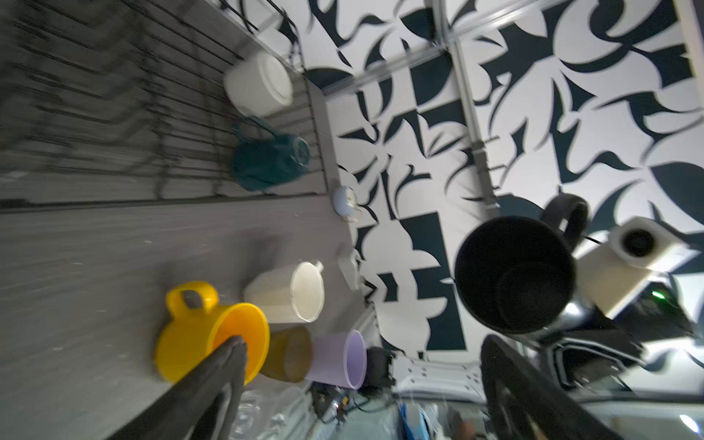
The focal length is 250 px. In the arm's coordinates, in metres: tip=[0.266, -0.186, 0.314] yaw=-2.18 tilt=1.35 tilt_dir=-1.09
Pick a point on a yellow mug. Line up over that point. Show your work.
Yellow mug: at (199, 329)
Spot straight below the gripper: (26, 372)
Gap right in the image ≈ 0.085 m
Gap up in the image ≈ 0.036 m
Image right, in the arm's axes = (cos(yaw), sin(yaw)) = (cos(-2.18), sin(-2.18)) = (-0.572, -0.820)
Image up, in the arm's axes = (-sin(yaw), cos(yaw)) = (0.820, -0.572)
Move = gap right · image right + gap up · image up = 0.085 · (-0.572, -0.820) + 0.036 · (0.820, -0.572) = (-0.019, -0.090) m
Target = tip + move = (0.266, -0.186) + (-0.019, -0.090) = (0.247, -0.276) m
Distance to move = √((-0.019)² + (-0.090)²) = 0.092 m
Lined up to begin with (within 0.02 m)? 0.092 ≥ 0.02, so no
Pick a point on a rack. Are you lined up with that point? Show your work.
Rack: at (118, 113)
Spot straight below the gripper: (26, 372)
Gap right in the image ≈ -0.053 m (measured in the arm's xy plane; from this camera angle, the point appears right of the landing spot)
Gap up in the image ≈ 0.241 m
Image right, in the arm's axes = (cos(yaw), sin(yaw)) = (cos(-2.18), sin(-2.18)) = (-0.572, -0.820)
Image up, in the arm's axes = (-sin(yaw), cos(yaw)) = (0.820, -0.572)
Move = gap right · image right + gap up · image up = -0.053 · (-0.572, -0.820) + 0.241 · (0.820, -0.572) = (0.228, -0.094) m
Target = tip + move = (0.266, -0.186) + (0.228, -0.094) = (0.494, -0.280) m
Distance to move = √(0.228² + (-0.094)²) = 0.247 m
Lined up (within 0.02 m)? 0.247 ≥ 0.02, so no
